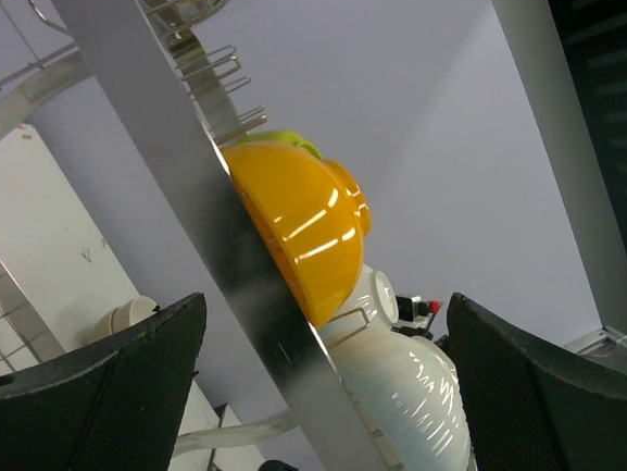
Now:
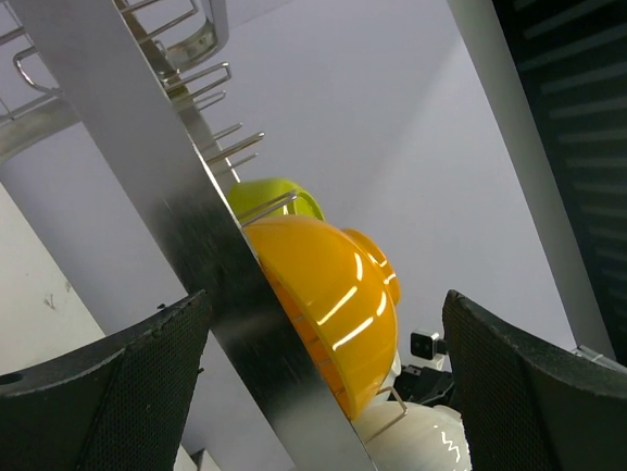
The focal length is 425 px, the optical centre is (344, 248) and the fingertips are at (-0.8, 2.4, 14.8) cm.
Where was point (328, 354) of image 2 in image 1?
[291, 266]
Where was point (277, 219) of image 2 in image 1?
[260, 143]
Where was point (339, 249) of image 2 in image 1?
[315, 177]
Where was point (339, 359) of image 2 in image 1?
[301, 272]
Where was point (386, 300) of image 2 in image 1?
[355, 230]
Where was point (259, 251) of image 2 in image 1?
[234, 169]
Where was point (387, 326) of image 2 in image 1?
[352, 251]
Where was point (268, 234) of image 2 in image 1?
[248, 155]
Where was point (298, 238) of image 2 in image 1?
[276, 162]
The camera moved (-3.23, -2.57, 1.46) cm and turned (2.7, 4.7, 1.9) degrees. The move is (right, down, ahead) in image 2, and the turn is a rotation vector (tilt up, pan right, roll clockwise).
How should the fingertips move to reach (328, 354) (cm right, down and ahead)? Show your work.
Match in image 1: (291, 266)
Lens distortion: small
Corrected for the turn = (291, 266) rotated by (-2.7, -4.7, -1.9) degrees = (256, 289)
Disparity in x = 256 − 328 = -72 px
Pixels from centre = 256 − 344 = -88 px
Depth = (focal length × move right − pixels from centre × move ahead) / disparity = (425 × (-3.23) − (-88) × 1.46) / (-72) = (-1372.75 − (-128.48)) / (-72) = -1244.27 / (-72) = 17.3 cm
Right of the camera = (x − centre x) × depth / focal length = (328 − 344) × 17.3 / 425 = -0.7 cm
Down from the camera = (y − centre y) × depth / focal length = (354 − 248) × 17.3 / 425 = 4.3 cm
Offset = (right, down, depth) − fingertips = (-0.7, 4.3, 17.3) − (-0.8, 2.4, 14.8) = (0.1, 1.9, 2.5) cm
Between the fingers? no
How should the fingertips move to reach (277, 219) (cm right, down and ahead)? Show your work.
Match in image 1: (260, 143)
Lens distortion: small
Corrected for the turn = (260, 143) rotated by (-2.7, -4.7, -1.9) degrees = (221, 166)
Disparity in x = 221 − 277 = -56 px
Pixels from centre = 221 − 344 = -123 px
Depth = (focal length × move right − pixels from centre × move ahead) / disparity = (425 × (-3.23) − (-123) × 1.46) / (-56) = (-1372.75 − (-179.58)) / (-56) = -1193.17 / (-56) = 21.3 cm
Right of the camera = (x − centre x) × depth / focal length = (277 − 344) × 21.3 / 425 = -3.4 cm
Down from the camera = (y − centre y) × depth / focal length = (219 − 248) × 21.3 / 425 = -1.5 cm
Offset = (right, down, depth) − fingertips = (-3.4, -1.5, 21.3) − (-0.8, 2.4, 14.8) = (-2.6, -3.9, 6.5) cm
Between the fingers? no
